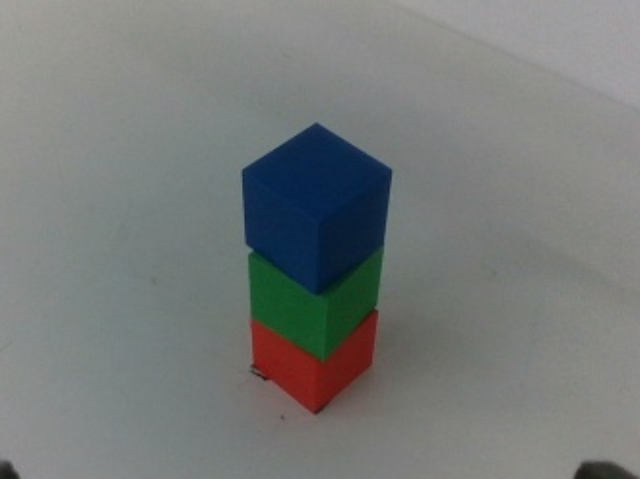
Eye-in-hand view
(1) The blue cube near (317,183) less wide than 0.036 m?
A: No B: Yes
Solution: A
